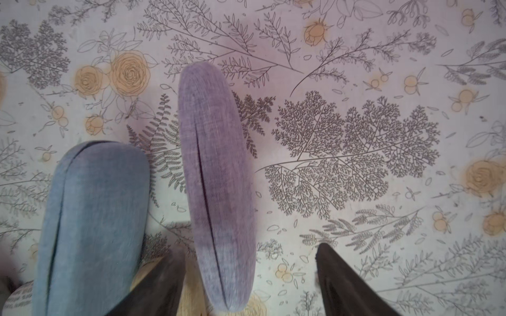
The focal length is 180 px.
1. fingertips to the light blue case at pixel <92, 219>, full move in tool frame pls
3.9 inches left, 0.2 inches up, 0.8 inches forward
